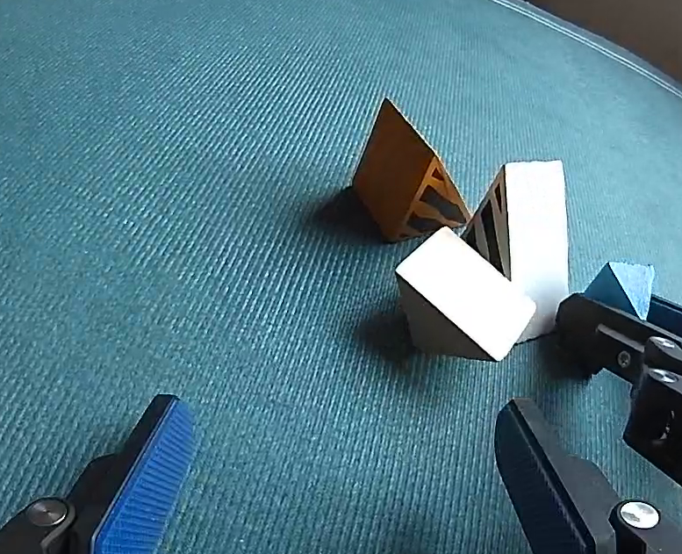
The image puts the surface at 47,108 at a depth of 179 mm.
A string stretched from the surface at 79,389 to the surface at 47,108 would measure 119 mm.
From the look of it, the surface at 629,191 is 264 mm from the camera.
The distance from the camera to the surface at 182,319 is 143 mm.
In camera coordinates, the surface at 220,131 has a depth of 197 mm.
